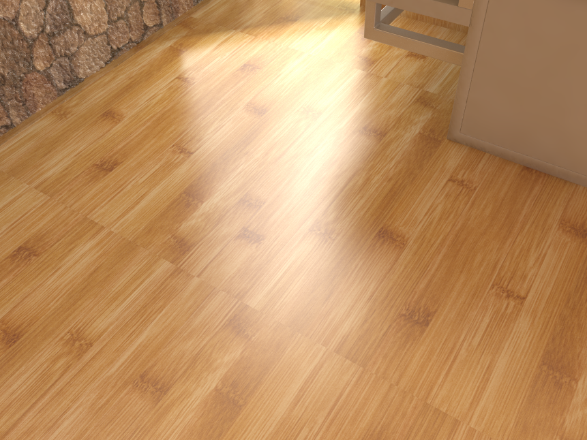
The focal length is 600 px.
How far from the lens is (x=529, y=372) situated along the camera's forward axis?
42.3 inches

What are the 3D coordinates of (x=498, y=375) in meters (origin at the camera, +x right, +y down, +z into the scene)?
(0.36, 0.27, 1.07)

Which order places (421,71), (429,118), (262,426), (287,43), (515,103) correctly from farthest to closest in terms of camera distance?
(287,43) > (421,71) > (429,118) > (515,103) > (262,426)

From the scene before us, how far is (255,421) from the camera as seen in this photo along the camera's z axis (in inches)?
40.2

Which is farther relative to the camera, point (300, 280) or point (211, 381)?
point (300, 280)

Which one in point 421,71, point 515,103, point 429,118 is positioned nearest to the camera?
point 515,103

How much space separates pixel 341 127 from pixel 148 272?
2.07 ft

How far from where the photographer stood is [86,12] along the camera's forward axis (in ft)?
5.32

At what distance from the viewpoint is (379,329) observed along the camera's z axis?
1.14 m

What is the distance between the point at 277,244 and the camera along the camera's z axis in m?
1.29

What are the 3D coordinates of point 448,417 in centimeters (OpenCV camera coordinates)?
(26, 33, 102)

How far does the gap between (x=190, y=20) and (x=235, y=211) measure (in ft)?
2.95

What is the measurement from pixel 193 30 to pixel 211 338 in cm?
115

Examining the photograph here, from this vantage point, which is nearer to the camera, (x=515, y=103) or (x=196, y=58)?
(x=515, y=103)

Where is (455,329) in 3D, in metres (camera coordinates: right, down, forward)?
(0.30, 0.20, 1.14)

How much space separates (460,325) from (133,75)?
1171 millimetres

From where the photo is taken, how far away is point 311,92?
1.67 meters

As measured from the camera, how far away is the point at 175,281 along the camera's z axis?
1230mm

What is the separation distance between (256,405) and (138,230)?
1.64 ft

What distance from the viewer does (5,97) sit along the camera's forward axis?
1.51 m

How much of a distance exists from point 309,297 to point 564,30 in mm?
719

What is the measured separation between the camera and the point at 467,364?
1.09m

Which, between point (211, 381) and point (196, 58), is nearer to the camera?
point (211, 381)
